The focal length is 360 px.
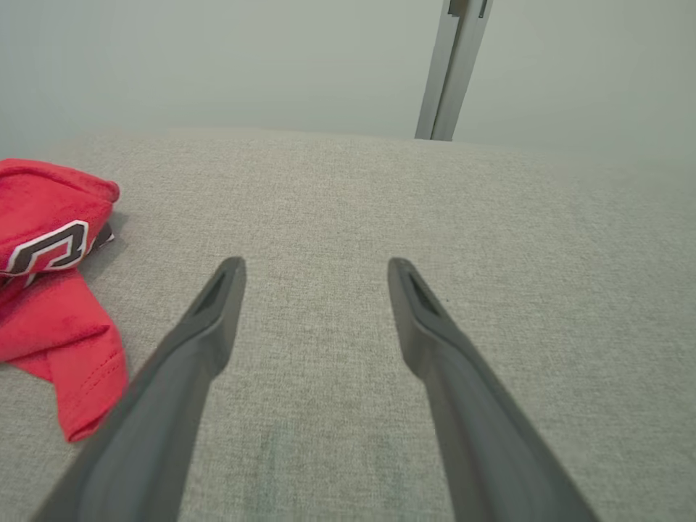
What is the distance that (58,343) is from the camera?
0.153m

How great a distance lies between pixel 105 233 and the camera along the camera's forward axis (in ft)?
0.707

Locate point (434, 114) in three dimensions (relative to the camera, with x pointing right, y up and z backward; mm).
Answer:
(164, 280, -687)

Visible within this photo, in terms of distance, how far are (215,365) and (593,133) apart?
86.3cm

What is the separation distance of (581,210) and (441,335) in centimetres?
29.0

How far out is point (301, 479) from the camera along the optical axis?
0.475 ft

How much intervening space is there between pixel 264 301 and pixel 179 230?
92mm

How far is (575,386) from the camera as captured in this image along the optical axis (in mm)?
188

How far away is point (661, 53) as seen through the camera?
63.2 centimetres

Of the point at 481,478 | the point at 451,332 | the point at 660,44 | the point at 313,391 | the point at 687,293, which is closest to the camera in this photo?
the point at 481,478

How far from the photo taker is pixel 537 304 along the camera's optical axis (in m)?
0.223

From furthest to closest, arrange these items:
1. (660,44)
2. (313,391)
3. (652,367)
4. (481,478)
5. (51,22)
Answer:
1. (660,44)
2. (51,22)
3. (652,367)
4. (313,391)
5. (481,478)

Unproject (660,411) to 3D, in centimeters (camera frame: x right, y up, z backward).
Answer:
(15.1, -7.3, -18.3)

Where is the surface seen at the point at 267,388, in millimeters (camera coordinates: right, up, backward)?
(-38, -61, -167)

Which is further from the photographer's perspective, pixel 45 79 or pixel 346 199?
pixel 45 79

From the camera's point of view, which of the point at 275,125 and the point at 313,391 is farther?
the point at 275,125

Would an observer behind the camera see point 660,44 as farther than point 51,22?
Yes

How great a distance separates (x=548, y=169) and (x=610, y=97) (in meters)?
0.465

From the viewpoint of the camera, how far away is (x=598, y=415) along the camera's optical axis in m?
0.179

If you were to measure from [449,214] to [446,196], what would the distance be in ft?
0.091

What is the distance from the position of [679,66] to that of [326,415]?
0.874 meters

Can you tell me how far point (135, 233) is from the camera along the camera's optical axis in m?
0.232

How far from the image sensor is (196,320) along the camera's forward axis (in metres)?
0.077
